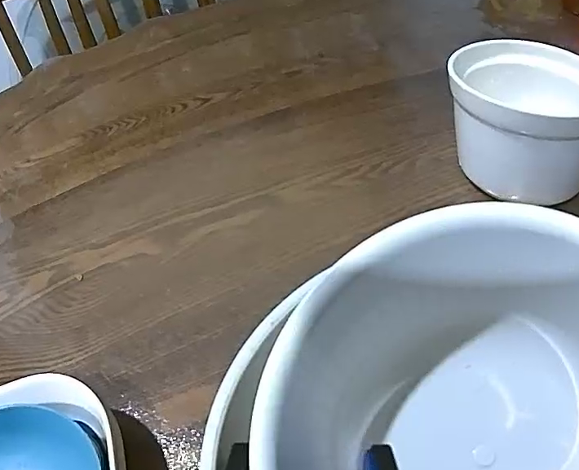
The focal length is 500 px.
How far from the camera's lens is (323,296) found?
0.379 feet

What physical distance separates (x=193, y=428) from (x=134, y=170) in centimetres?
19.7

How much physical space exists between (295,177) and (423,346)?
0.165 m

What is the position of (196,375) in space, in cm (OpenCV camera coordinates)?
(-3.9, 5.8, 19.9)

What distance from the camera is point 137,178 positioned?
0.315 m

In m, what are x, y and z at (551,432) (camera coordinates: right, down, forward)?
(0.076, 0.054, 0.121)

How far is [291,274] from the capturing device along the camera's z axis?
0.230 meters

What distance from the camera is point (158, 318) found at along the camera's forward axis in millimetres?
226

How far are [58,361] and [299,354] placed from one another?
6.36 inches

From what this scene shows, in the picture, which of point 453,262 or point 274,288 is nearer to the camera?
point 453,262

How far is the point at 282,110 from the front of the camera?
0.342m

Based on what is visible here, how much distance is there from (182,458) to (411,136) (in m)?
0.221

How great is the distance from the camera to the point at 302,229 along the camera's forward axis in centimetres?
25.1

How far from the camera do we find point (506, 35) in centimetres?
39.4

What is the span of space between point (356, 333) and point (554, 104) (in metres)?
0.194

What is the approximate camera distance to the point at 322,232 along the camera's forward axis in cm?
24.6

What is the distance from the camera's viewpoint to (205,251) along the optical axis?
25.2cm

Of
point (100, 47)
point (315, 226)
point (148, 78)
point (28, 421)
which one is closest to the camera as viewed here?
point (28, 421)

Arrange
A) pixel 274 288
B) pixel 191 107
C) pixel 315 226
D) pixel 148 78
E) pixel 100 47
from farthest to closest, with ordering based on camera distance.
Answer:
pixel 100 47 → pixel 148 78 → pixel 191 107 → pixel 315 226 → pixel 274 288

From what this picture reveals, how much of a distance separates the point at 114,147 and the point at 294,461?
1.005 feet

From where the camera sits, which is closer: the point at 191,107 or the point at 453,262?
the point at 453,262

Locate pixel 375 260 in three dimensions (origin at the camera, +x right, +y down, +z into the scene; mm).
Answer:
(21, 6, 119)

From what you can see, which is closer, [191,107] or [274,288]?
[274,288]
